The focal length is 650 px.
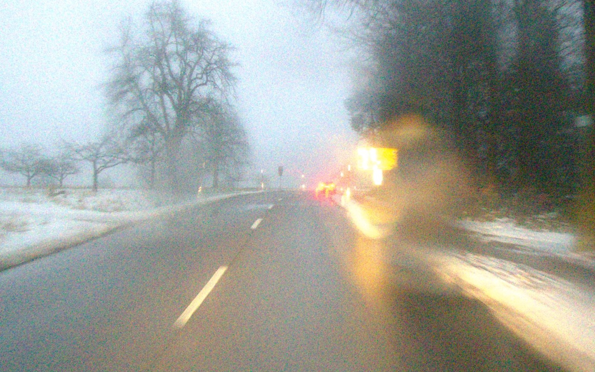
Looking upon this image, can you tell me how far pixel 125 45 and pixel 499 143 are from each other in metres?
35.4

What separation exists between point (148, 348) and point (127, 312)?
162 cm

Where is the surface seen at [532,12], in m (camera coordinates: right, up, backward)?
(5.40, 3.79, -14.67)

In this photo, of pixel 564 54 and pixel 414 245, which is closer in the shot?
pixel 414 245

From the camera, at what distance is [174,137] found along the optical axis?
54558 mm

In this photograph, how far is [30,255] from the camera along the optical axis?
12715mm

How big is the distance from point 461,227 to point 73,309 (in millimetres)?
16503

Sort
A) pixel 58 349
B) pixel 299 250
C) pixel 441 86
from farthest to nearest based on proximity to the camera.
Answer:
pixel 441 86 → pixel 299 250 → pixel 58 349

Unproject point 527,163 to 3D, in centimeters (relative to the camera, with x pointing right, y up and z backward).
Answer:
(1090, 103, -3047)

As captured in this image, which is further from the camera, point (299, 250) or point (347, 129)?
point (347, 129)

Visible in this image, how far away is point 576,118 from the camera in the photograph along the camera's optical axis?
43.8ft

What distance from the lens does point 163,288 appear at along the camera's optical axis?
29.1 ft

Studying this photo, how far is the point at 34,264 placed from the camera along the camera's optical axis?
11.9 meters

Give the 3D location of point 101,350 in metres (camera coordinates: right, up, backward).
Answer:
(-1.74, -1.39, -5.89)

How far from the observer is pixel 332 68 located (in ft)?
152

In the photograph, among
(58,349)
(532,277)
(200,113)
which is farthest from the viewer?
(200,113)

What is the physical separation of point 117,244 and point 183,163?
32.5 meters

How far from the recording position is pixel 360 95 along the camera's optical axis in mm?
54103

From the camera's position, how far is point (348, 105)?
5444 centimetres

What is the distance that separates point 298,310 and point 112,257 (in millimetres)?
6195

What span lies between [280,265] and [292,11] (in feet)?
20.1

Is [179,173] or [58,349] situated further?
[179,173]

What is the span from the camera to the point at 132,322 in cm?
697
